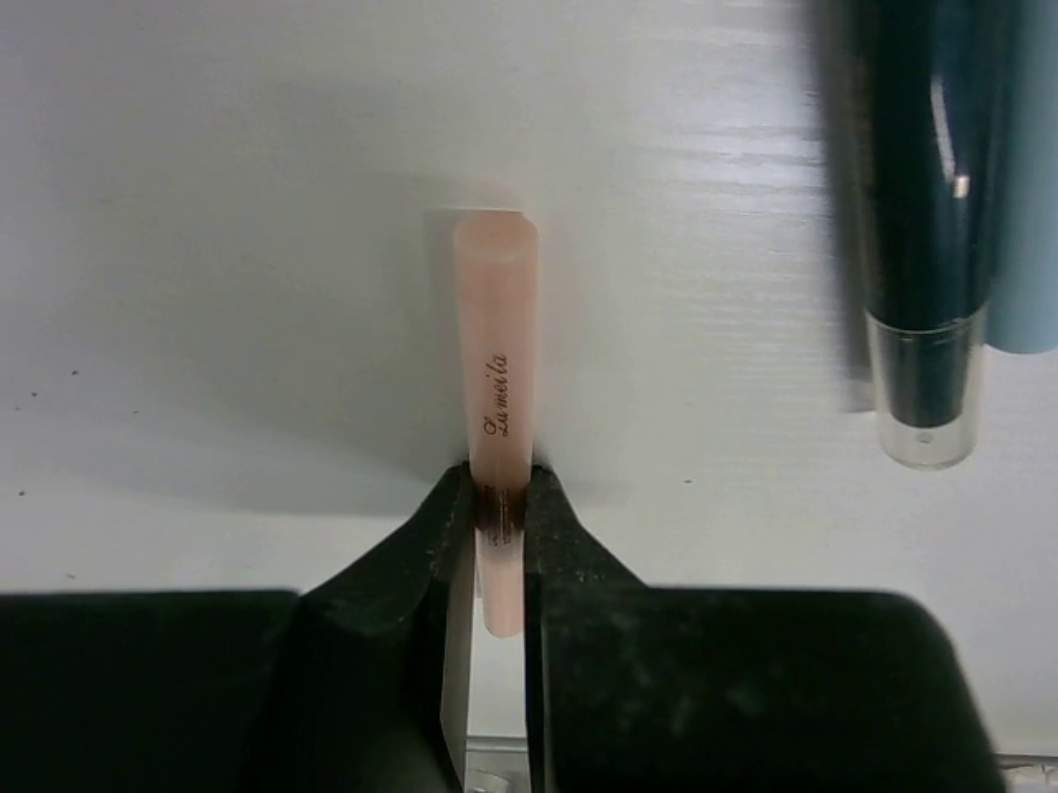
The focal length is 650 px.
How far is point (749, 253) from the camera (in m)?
0.101
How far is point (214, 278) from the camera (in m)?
0.107
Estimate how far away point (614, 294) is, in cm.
10.8
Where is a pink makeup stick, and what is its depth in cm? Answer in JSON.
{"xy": [493, 240], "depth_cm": 9.4}
